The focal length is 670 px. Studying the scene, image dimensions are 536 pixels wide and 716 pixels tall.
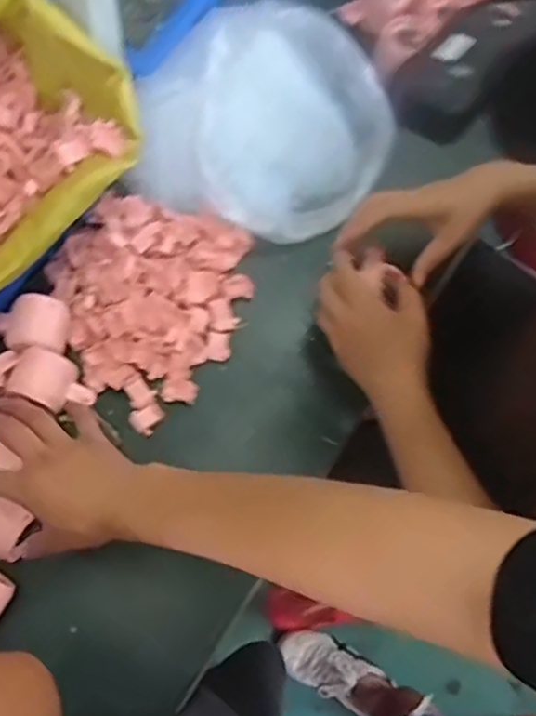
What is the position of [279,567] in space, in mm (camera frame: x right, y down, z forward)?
(7, 130, 408)

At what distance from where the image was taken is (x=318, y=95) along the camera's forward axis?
75.9 cm

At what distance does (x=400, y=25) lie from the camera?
793 mm

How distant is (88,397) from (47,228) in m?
0.162

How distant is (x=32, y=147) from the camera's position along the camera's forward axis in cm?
67.8

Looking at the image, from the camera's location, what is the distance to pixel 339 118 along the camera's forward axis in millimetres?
772

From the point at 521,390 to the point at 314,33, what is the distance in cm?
41.6

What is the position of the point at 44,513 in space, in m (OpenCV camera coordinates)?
(-0.166, 0.115, 0.481)

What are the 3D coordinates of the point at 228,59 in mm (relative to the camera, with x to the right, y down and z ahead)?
(-41, -293, 700)

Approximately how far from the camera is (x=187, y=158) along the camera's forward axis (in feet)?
2.278

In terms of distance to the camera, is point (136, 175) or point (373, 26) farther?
point (373, 26)

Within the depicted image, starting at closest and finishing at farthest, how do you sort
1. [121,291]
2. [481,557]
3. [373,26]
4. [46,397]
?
1. [481,557]
2. [46,397]
3. [121,291]
4. [373,26]

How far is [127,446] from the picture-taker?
0.668m

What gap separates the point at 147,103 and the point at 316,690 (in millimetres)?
1029

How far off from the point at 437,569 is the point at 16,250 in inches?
18.54

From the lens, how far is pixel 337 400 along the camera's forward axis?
27.76 inches

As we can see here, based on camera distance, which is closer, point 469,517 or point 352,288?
point 469,517

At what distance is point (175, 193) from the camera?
0.730 metres

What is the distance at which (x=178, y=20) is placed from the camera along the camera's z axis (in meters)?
0.825

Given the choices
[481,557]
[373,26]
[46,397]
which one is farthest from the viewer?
[373,26]

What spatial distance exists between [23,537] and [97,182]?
343 millimetres

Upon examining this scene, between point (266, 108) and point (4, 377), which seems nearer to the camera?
point (4, 377)

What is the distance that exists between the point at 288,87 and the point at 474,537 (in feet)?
1.806
